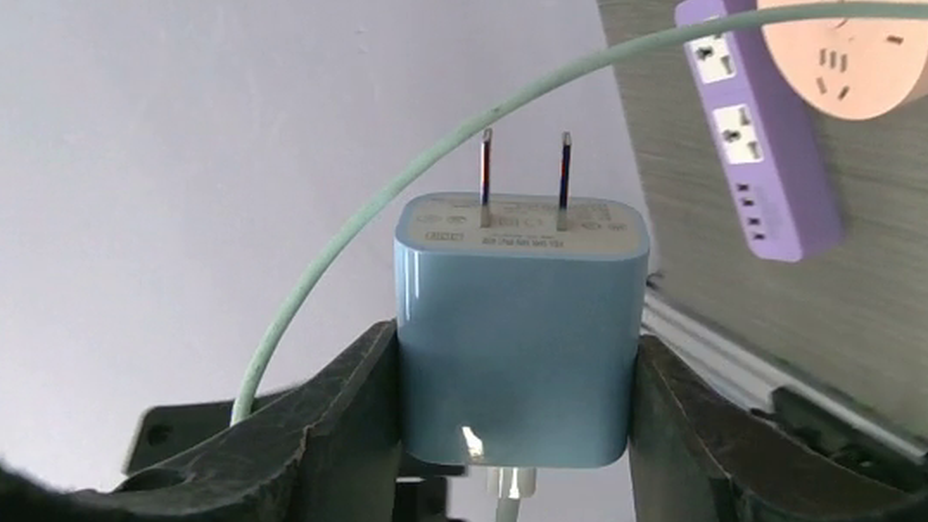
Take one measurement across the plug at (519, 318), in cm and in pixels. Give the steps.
Physical size ≈ 4.8 cm
Edges: (517, 463), (522, 196)
Size in pixels = sqrt((522 - 517)^2 + (463 - 196)^2) = 267 px
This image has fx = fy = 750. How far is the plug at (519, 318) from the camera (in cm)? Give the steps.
Depth = focal length * physical size / size in pixels = 750 * 4.8 / 267 = 13.5 cm
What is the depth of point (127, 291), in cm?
56.6
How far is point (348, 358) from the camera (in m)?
0.12
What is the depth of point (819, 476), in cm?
7.7
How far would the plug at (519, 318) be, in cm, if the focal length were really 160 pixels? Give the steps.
Depth = focal length * physical size / size in pixels = 160 * 4.8 / 267 = 2.9 cm
